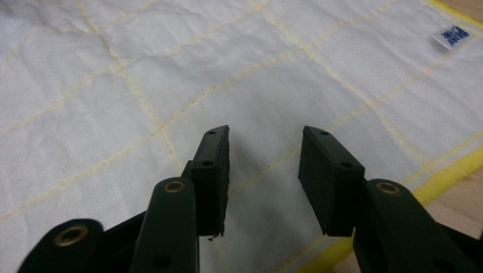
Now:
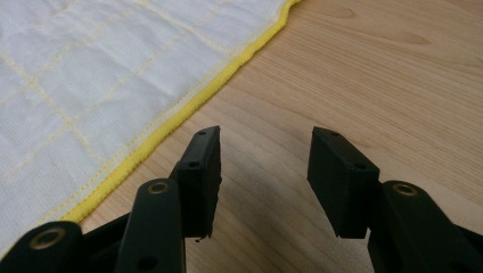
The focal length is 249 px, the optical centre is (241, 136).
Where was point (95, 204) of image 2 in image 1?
hidden
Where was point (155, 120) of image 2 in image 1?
hidden
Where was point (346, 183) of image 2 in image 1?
on the gripper
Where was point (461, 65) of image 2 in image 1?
out of view
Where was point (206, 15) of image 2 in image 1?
[260, 13]
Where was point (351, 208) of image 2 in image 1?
on the gripper
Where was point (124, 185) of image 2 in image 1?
hidden
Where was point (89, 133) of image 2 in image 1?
[143, 155]
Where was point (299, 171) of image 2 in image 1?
hidden
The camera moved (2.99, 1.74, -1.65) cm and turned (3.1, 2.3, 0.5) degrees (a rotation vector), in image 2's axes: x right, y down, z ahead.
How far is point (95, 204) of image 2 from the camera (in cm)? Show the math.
In image 1: hidden, so can't triangulate
Depth ≈ 11.4 cm
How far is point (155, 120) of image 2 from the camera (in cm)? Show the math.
In image 1: hidden, so can't triangulate
Depth ≈ 13.5 cm
